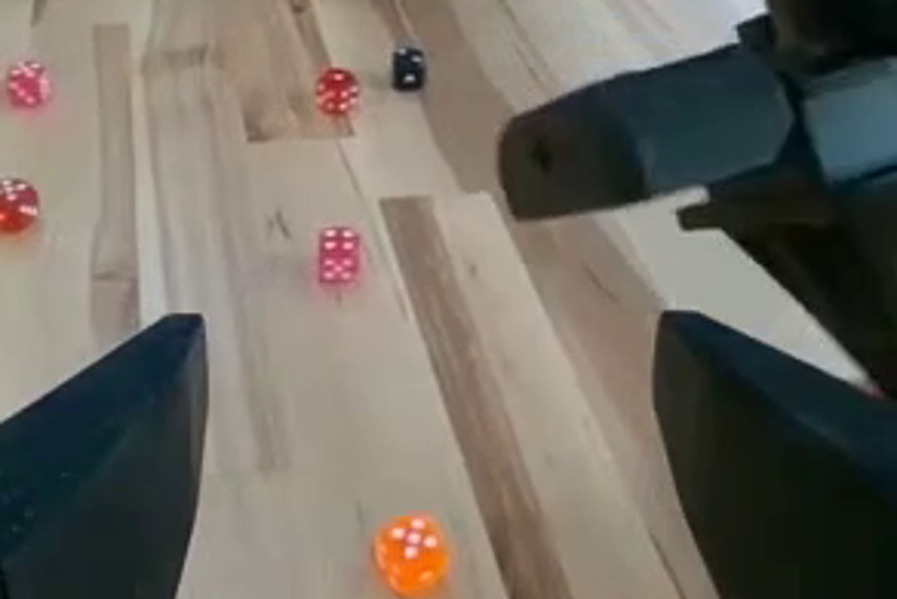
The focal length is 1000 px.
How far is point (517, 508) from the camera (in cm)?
26.8
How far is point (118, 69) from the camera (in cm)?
42.7
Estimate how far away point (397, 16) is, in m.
0.484
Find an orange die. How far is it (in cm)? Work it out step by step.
Position in the image: (407, 554)
Edge pixels: (373, 557), (450, 557)
Apparent size = 450 - 373 = 77 px
Real size: about 1.9 cm
Depth = focal length * real size / apparent size = 1000 * 1.9 / 77 = 24.7 cm
